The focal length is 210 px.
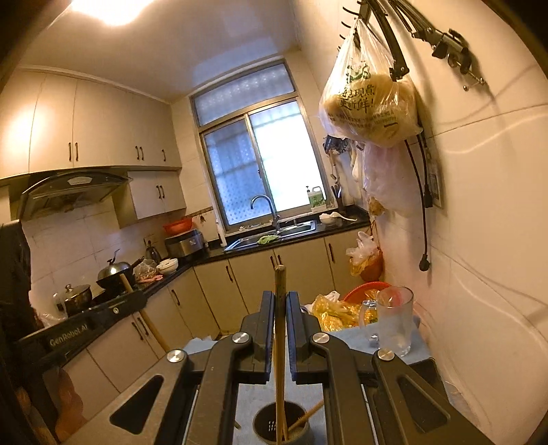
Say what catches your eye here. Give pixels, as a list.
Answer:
- glass mug (394, 319)
- black phone (426, 371)

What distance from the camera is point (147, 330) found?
3.396 ft

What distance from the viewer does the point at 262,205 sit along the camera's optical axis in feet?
7.031

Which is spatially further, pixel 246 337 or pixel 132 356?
pixel 132 356

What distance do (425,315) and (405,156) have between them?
53.8cm

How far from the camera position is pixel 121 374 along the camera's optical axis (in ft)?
2.386

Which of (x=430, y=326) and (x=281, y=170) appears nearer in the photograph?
(x=430, y=326)

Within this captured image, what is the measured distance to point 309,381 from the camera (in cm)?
6.6

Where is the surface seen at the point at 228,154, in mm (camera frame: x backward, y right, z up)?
(-2077, -522, 933)

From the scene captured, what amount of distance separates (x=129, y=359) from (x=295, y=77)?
2.647 m

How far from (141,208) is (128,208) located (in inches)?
4.50

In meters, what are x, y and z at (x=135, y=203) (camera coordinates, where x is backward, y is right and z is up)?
(-1.422, -1.162, 0.312)

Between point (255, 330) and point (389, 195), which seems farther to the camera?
point (389, 195)

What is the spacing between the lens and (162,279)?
1348 millimetres

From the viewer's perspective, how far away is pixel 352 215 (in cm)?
149.3

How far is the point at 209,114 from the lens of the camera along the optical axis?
1.978 metres

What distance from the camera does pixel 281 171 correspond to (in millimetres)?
1998

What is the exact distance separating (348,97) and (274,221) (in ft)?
4.845
